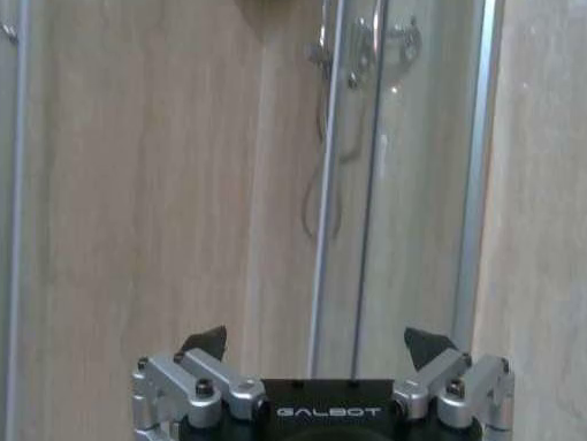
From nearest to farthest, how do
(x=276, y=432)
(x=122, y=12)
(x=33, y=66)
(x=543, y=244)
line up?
1. (x=276, y=432)
2. (x=543, y=244)
3. (x=33, y=66)
4. (x=122, y=12)

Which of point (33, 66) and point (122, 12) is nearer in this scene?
point (33, 66)

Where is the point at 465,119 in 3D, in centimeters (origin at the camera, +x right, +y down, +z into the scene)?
(40.8, -18.0, 87.4)

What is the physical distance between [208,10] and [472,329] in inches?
43.81

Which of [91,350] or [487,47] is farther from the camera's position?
[91,350]

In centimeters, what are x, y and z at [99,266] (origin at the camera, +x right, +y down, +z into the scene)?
(-58.7, 10.4, 114.2)

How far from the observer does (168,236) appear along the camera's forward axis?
50.49 inches

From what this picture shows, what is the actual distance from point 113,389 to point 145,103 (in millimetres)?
694

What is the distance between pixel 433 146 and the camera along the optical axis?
93.6 centimetres

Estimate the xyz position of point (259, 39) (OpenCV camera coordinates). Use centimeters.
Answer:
(-12.9, -52.5, 144.2)

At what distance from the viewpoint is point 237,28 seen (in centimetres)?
137.8

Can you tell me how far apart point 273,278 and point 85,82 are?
747 millimetres

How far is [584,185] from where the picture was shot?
0.71 meters

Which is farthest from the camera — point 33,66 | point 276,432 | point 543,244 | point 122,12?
point 122,12

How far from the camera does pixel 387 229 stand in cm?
102.7

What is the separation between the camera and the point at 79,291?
111.0 centimetres

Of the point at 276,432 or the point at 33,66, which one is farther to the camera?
the point at 33,66

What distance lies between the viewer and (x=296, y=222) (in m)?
1.28

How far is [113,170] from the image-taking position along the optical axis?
45.15 inches

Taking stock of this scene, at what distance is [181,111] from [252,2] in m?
0.43

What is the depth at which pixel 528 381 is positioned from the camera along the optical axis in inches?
30.34

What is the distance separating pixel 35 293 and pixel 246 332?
27.60 inches

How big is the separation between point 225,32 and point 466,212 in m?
0.95
